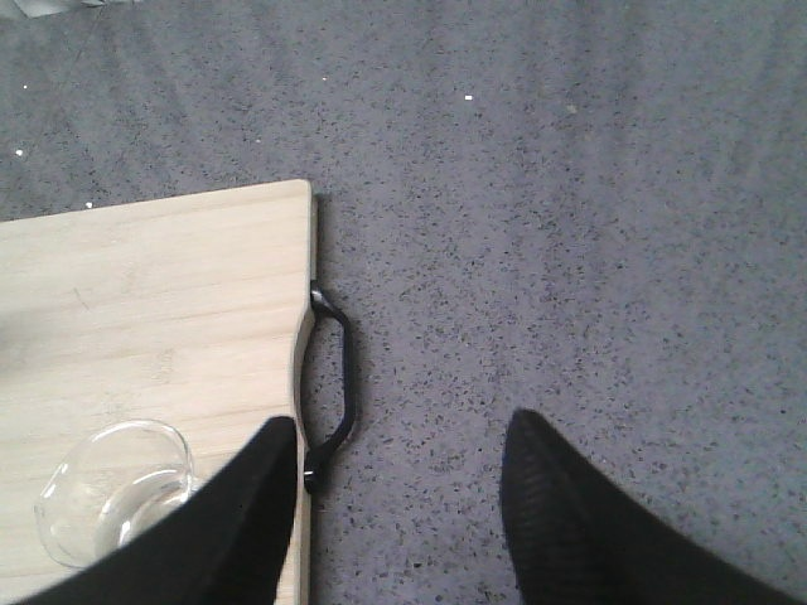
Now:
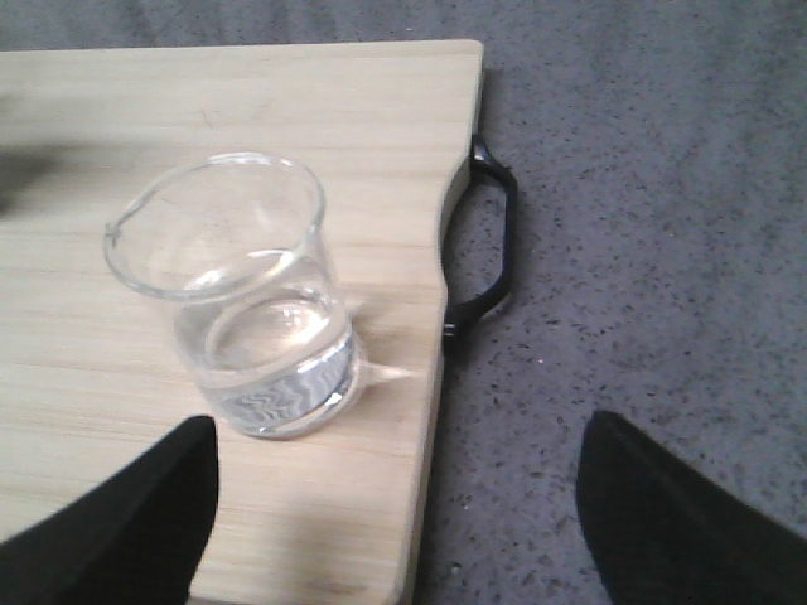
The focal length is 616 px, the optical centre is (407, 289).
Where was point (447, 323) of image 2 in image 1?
[307, 471]
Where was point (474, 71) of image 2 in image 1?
[305, 215]
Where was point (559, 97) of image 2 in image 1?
[378, 219]
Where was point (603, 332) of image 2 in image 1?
[423, 442]
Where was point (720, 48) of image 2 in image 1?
[499, 150]
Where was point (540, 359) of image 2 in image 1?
[381, 476]
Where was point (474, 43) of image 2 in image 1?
[302, 183]
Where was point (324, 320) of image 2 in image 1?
hidden
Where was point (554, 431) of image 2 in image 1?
[393, 536]
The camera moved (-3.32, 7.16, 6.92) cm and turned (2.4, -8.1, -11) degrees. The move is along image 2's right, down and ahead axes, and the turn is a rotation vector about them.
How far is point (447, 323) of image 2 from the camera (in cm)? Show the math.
In image 1: (307, 471)
Lens distortion: small
Without the rotation = (307, 471) rotated by (-2.4, 8.1, 11) degrees = (359, 482)
Parallax in y = 482 - 323 = 159 px
Pixels from centre = 482 - 289 = 193 px
Depth = (focal length · move down - pixels from centre · move ahead) / parallax = (616 · 7.16 - 193 · 6.92) / 159 = (4410.56 - 1335.56) / 159 = 3075 / 159 = 19.3 cm
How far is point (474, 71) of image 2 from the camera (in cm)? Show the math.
In image 1: (305, 215)
Lens distortion: small
Without the rotation = (305, 215) rotated by (-2.4, 8.1, 11) degrees = (406, 232)
Parallax in y = 232 - 71 = 161 px
Pixels from centre = 232 - 289 = -57 px
Depth = (focal length · move down - pixels from centre · move ahead) / parallax = (616 · 7.16 - (-57) · 6.92) / 161 = (4410.56 - (-394.44)) / 161 = 4805 / 161 = 29.8 cm
